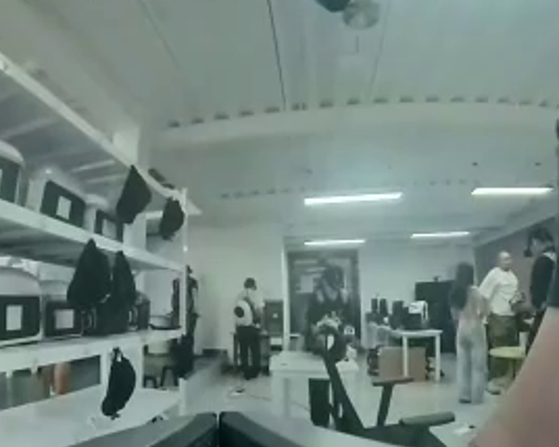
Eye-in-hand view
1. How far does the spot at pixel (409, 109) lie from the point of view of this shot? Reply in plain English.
The scene depth at the spot at pixel (409, 109) is 279 centimetres.
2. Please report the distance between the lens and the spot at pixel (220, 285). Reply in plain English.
Seen from the camera, the spot at pixel (220, 285) lies at a depth of 524 centimetres.
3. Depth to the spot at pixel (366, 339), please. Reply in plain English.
The distance from the camera to the spot at pixel (366, 339) comes out to 545 centimetres.
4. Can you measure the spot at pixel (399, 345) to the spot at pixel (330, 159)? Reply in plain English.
Measured point to point, the spot at pixel (399, 345) and the spot at pixel (330, 159) are 332 centimetres apart.
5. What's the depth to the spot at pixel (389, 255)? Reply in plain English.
The spot at pixel (389, 255) sits 557 centimetres from the camera.
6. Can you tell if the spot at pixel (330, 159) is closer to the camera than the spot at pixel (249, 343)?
yes
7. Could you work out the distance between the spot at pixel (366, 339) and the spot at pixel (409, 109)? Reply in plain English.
Between the spot at pixel (366, 339) and the spot at pixel (409, 109), the distance is 406 centimetres.
